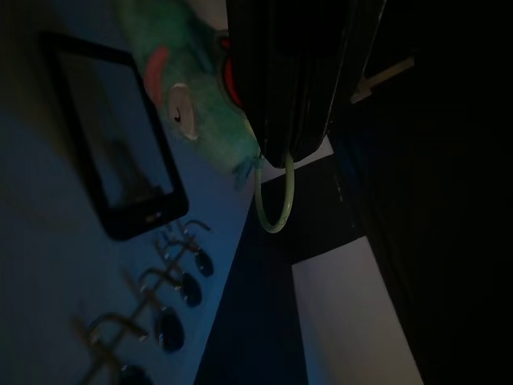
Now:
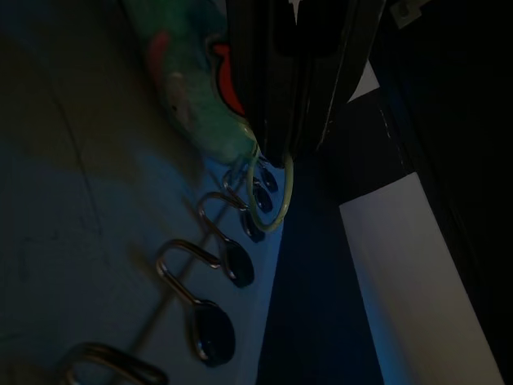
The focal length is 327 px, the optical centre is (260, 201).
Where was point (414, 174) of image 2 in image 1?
[364, 237]
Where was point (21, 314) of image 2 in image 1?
on the gripper
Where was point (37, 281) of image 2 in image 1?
on the gripper
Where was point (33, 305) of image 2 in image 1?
on the gripper
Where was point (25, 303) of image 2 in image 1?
on the gripper
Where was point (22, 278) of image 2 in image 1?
on the gripper
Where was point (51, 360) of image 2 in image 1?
on the gripper
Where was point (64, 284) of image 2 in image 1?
out of view
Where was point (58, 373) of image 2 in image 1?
on the gripper
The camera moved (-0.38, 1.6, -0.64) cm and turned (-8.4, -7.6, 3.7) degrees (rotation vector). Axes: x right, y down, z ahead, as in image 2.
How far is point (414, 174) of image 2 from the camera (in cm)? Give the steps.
Same point in image 1: (364, 237)
Lens distortion: small
Without the rotation = (364, 237) rotated by (8.4, 7.6, -3.7) degrees = (414, 181)
Disparity in y = 181 - 174 = 7 px, too small to triangulate
Estimated depth ≈ 63.5 cm
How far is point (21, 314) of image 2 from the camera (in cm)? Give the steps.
Same point in image 1: it moves with the camera, so can't triangulate
Estimated depth ≈ 7.3 cm
